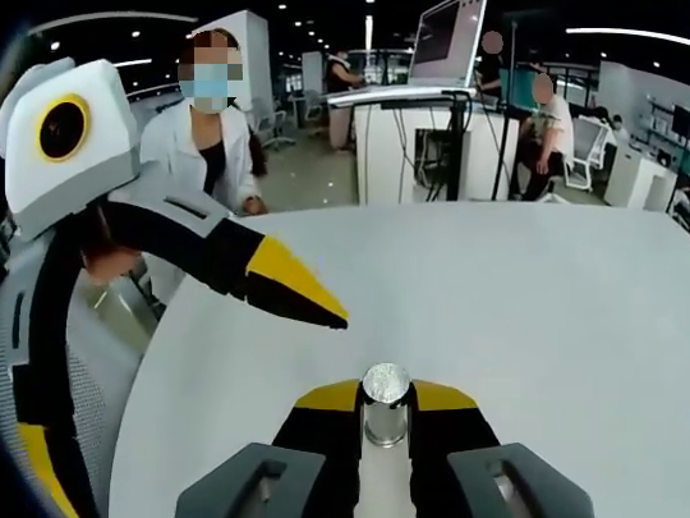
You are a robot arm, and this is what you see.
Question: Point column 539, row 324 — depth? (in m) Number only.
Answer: 0.20

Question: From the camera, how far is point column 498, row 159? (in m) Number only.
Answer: 1.51

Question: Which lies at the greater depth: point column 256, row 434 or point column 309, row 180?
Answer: point column 309, row 180

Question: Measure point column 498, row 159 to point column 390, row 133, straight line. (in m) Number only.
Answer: 0.75

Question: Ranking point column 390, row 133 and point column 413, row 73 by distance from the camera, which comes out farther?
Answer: point column 390, row 133

